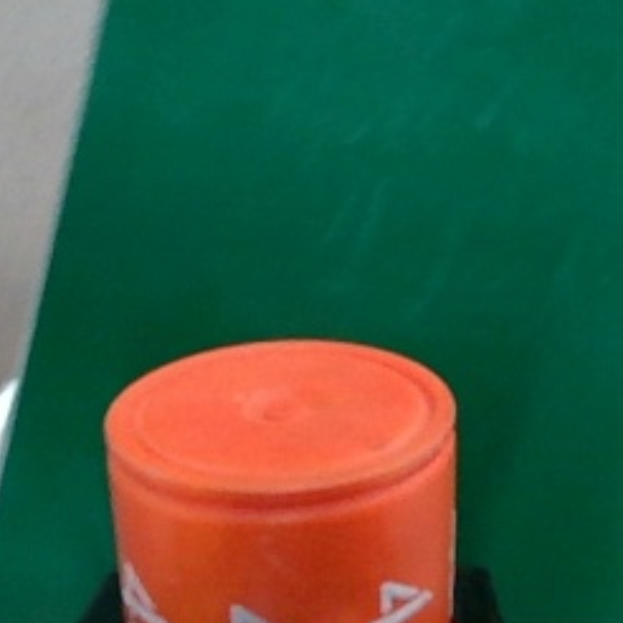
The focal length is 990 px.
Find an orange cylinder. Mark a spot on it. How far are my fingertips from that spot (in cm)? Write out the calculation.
Where the fingertips would meet: at (298, 622), depth ≈ 16.4 cm
Orange cylinder: at (282, 469), depth ≈ 11.1 cm
Forward = object depth - fingertip depth = 11.1 - 16.4 = -5.3 cm
Right of the fingertips ≈ 0.2 cm
Down from the fingertips ≈ -3.7 cm
Total distance = √(forward² + right² + down²) = √((-5.3)² + 0.2² + (-3.7)²) = 6.5 cm
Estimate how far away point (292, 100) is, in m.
0.17
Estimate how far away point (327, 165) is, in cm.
17.1
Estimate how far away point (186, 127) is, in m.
0.17
